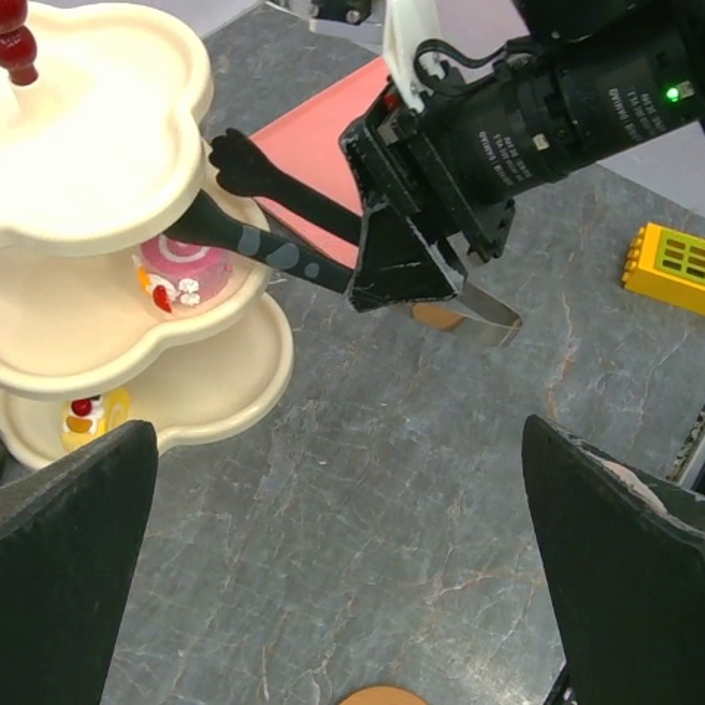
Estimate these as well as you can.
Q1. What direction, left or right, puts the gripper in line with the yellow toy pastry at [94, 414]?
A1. left

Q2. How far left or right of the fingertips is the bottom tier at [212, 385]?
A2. left: 10.8 centimeters

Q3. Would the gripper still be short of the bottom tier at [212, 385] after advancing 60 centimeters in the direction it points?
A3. no

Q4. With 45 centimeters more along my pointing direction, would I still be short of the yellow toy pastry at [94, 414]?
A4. no

